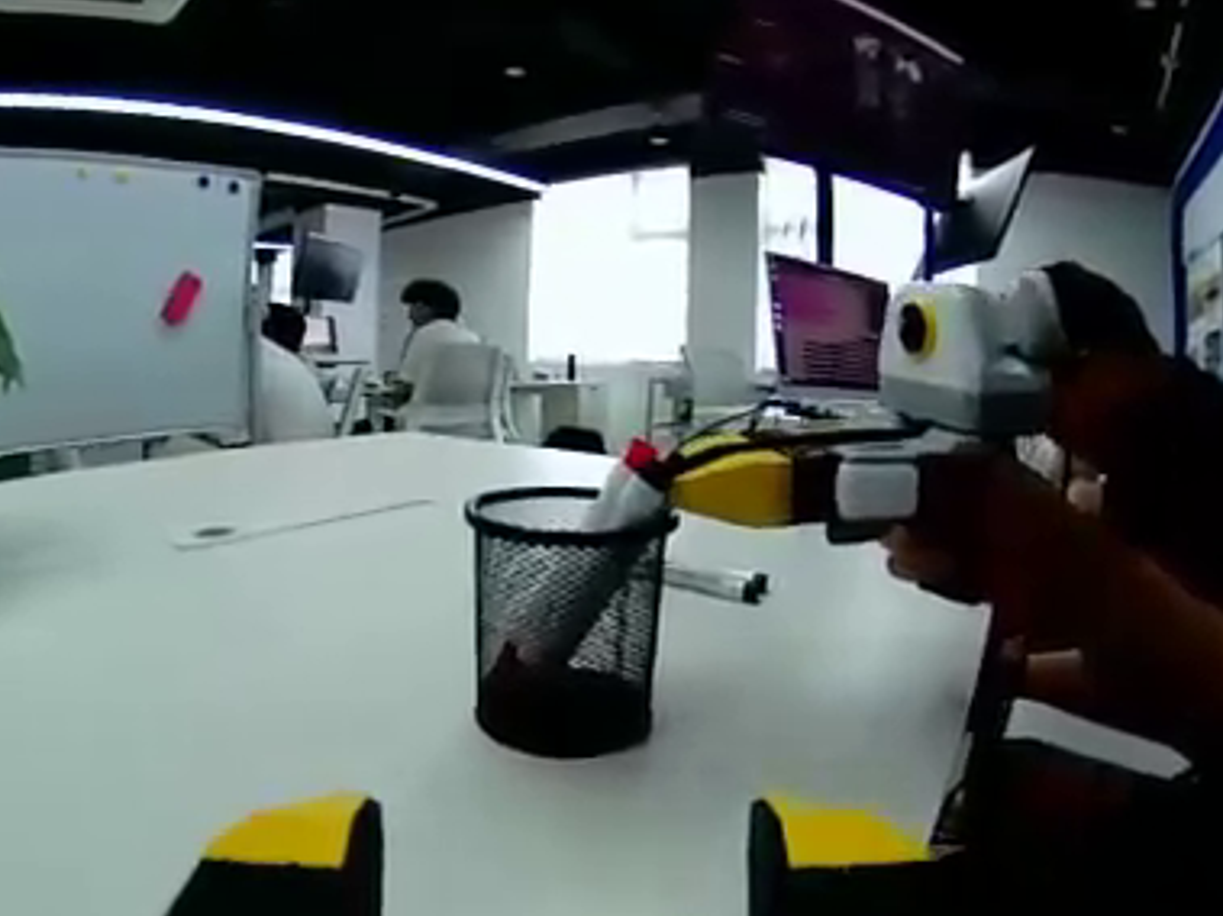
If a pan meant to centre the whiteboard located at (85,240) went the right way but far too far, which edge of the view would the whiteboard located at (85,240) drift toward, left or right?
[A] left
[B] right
[B] right
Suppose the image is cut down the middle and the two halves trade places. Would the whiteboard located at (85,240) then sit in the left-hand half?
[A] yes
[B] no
[B] no
